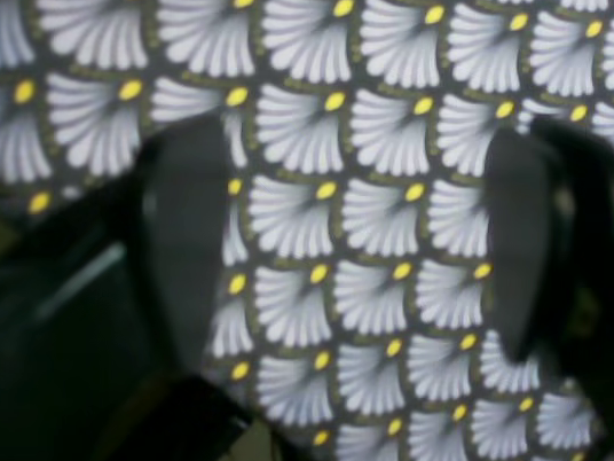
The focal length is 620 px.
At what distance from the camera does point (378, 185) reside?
0.191 metres

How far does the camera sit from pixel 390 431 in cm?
21.7

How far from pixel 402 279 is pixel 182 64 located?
0.309 feet

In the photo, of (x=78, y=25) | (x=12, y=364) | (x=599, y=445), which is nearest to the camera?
(x=12, y=364)

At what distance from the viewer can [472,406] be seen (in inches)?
8.68

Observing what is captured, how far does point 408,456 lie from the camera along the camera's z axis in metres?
0.221

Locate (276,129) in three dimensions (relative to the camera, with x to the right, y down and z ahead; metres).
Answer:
(-0.008, -0.030, 0.181)

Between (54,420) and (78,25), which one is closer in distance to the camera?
(54,420)

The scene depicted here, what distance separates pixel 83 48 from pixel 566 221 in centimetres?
13.4

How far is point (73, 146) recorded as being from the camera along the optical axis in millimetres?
171

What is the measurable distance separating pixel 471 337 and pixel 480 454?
1.85 inches

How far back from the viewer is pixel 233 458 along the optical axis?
1084 millimetres

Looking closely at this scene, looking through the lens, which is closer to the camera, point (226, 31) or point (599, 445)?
point (226, 31)

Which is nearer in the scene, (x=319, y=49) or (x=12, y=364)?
(x=12, y=364)

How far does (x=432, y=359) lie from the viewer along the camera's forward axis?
8.35 inches

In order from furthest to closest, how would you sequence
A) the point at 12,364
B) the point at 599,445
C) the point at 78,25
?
the point at 599,445
the point at 78,25
the point at 12,364

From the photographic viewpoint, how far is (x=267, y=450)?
1.091 m

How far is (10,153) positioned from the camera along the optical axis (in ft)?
0.554

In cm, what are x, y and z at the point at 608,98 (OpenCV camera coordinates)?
(10.0, -4.4, 19.6)

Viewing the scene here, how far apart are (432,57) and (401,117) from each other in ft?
0.066

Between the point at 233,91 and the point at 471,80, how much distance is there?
0.238 feet

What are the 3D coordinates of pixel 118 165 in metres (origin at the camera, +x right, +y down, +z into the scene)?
(-0.051, -0.018, 0.175)
